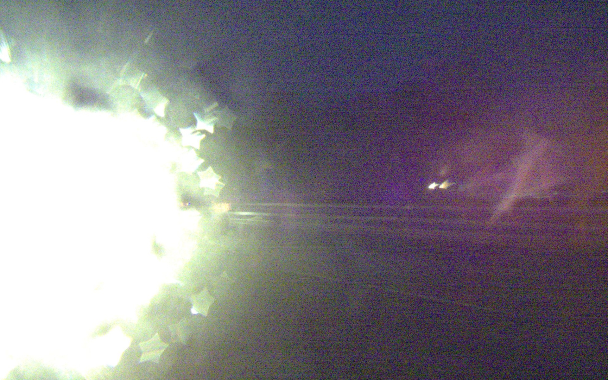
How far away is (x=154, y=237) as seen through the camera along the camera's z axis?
1389cm

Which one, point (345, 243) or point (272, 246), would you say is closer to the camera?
point (345, 243)

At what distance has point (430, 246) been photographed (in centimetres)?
1025

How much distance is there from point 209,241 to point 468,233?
30.3 ft

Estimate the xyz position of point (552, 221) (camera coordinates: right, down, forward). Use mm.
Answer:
(7649, 963, 9529)

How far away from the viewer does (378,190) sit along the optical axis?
34.9 meters

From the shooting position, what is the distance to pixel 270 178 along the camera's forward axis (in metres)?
38.7

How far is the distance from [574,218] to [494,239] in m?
2.82

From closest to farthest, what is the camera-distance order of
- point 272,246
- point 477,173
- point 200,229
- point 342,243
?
point 342,243 → point 200,229 → point 477,173 → point 272,246

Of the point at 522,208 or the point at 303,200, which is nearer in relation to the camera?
the point at 522,208

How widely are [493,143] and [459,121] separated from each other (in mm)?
5389

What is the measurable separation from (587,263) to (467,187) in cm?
2501

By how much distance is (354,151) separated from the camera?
4001cm

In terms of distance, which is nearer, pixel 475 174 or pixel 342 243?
pixel 342 243

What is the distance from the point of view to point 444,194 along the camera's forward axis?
122ft

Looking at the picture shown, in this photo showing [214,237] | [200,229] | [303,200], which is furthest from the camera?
[303,200]

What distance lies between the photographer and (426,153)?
35202 millimetres

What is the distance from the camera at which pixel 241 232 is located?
15.9 m

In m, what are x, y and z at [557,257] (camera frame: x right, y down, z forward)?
(6.46, 1.66, 7.89)

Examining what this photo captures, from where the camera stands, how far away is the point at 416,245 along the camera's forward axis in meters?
10.4

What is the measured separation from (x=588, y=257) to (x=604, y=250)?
30.1 inches

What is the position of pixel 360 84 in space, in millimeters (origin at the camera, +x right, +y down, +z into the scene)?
(296, -491, 1525)

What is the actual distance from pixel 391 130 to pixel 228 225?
3414 cm
